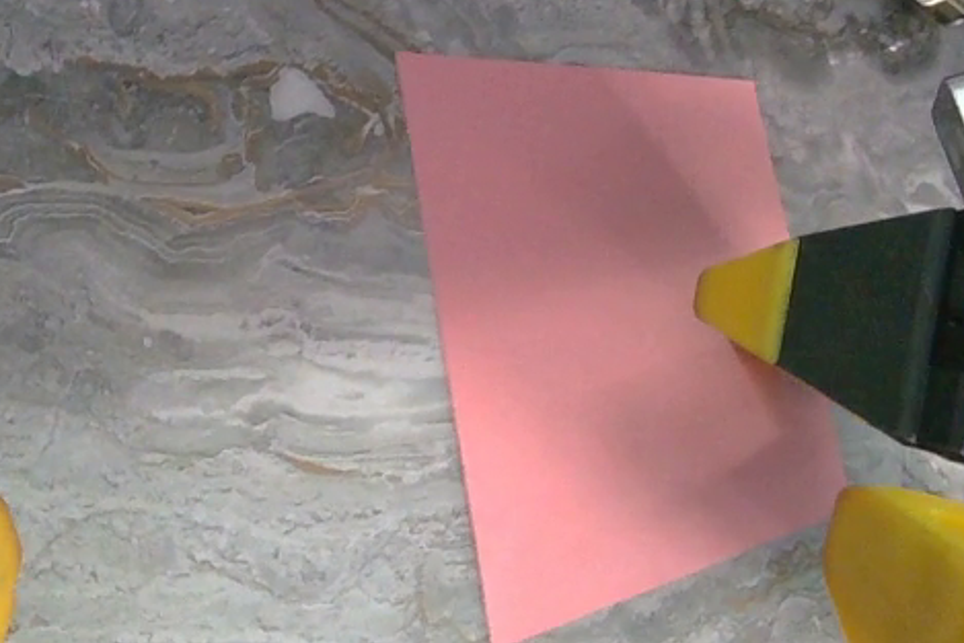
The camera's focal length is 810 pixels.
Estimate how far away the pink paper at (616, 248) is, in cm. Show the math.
Real size ≈ 19.7 cm
Endpoints: (587, 67), (670, 580)
Apparent size = √((670 - 587)² + (580 - 67)²) = 520 px
Distance from the camera = focal length × real size / apparent size = 810 × 19.7 / 520 = 30.7 cm
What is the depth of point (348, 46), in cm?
27.0
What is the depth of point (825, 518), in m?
0.339
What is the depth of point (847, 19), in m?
0.438
